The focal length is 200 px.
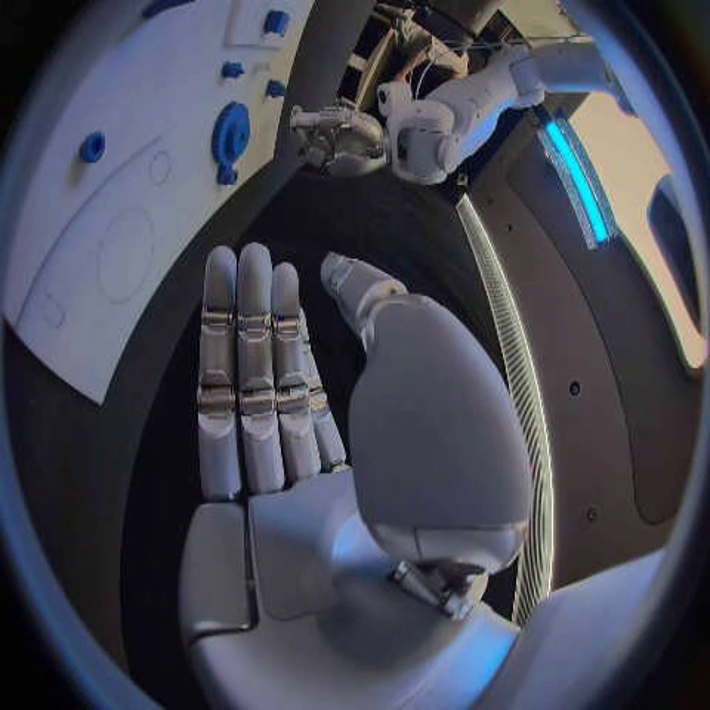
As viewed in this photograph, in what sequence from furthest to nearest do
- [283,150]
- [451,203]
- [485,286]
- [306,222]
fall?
[451,203] > [485,286] > [306,222] > [283,150]

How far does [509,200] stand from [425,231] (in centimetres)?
121.2

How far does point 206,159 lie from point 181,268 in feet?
0.353

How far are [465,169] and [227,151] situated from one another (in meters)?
3.215

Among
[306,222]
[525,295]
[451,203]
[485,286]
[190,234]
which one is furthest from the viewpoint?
[451,203]

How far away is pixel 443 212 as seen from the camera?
1.881 m

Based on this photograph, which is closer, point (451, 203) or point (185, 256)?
point (185, 256)

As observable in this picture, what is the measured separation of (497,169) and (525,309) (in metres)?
1.675

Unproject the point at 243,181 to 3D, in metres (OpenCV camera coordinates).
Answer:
(-0.156, -0.207, 0.232)

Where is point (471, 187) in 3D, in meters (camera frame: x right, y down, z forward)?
(1.739, -1.910, 2.157)

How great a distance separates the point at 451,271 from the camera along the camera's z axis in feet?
4.593

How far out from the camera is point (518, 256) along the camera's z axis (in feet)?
4.411

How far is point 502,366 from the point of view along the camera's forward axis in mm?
1284

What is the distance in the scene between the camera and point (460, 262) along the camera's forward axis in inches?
61.23

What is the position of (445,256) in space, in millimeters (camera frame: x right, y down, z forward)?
(791, -641, 1449)

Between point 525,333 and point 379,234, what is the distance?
49.28 inches

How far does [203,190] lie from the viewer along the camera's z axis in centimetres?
15.8

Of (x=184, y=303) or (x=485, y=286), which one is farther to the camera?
(x=485, y=286)

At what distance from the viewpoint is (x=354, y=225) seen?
1068 millimetres

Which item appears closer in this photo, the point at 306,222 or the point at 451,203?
the point at 306,222

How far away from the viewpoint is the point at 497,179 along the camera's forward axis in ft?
5.464

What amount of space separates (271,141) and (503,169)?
9.195 ft

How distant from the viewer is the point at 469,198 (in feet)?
7.084
